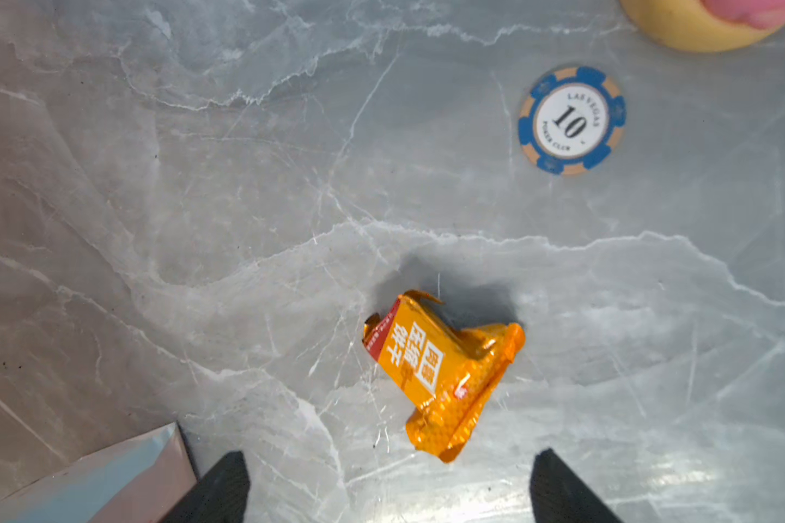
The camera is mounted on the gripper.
If something struck the blue poker chip at x=572, y=113 on its left as seen in the photo, would the blue poker chip at x=572, y=113 move toward the edge or the middle of the frame?
=> The edge
Is the blue poker chip at x=572, y=113 lost if only the right half of the frame is kept?
=> No
